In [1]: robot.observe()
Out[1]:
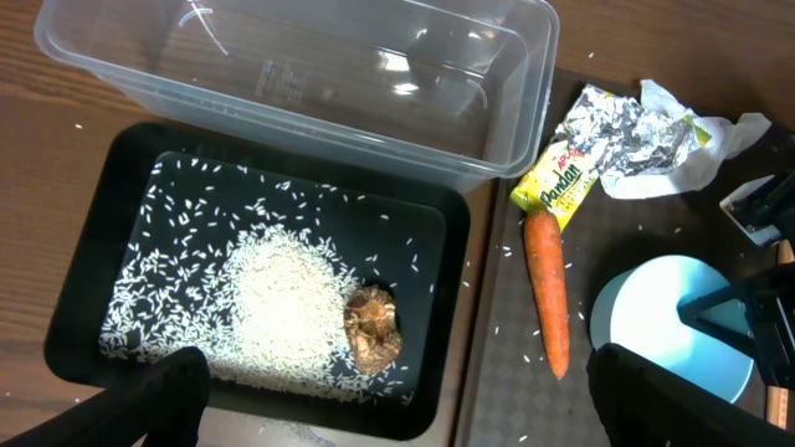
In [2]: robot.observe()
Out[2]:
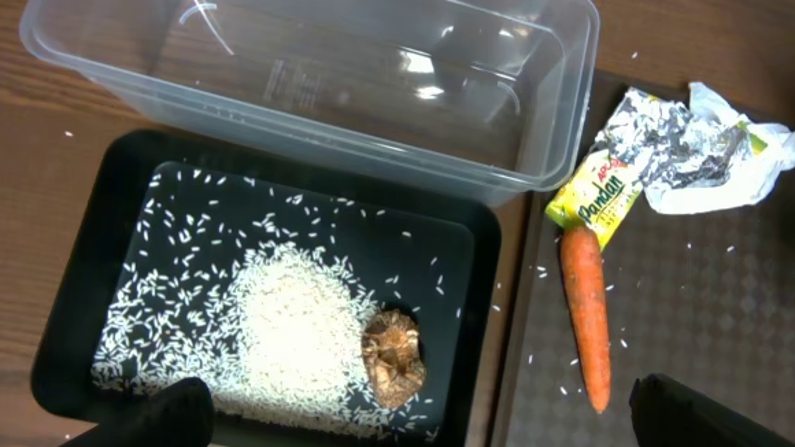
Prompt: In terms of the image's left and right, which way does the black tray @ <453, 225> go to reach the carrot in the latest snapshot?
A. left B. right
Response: B. right

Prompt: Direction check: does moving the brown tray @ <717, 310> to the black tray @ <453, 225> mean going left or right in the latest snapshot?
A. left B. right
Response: A. left

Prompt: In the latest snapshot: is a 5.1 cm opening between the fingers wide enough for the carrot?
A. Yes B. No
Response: A. Yes

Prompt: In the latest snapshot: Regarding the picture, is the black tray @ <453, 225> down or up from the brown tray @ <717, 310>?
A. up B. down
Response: A. up

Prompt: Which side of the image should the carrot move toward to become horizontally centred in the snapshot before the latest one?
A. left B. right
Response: A. left

